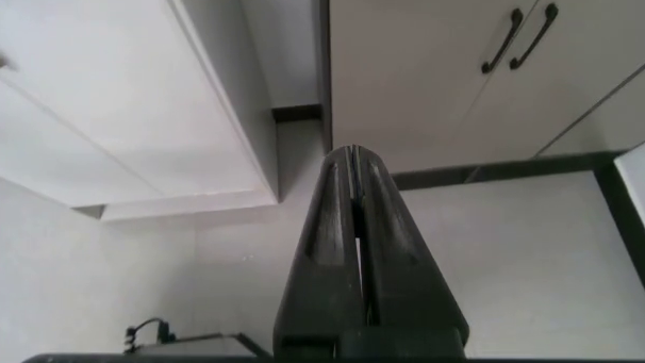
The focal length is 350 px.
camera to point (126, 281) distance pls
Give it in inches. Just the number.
39.5

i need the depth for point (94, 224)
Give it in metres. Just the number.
1.046

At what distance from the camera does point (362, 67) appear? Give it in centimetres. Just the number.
57.4

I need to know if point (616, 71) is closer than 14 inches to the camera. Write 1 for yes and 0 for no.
0

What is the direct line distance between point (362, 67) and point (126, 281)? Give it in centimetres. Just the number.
89.5

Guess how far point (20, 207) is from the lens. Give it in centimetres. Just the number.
106.1

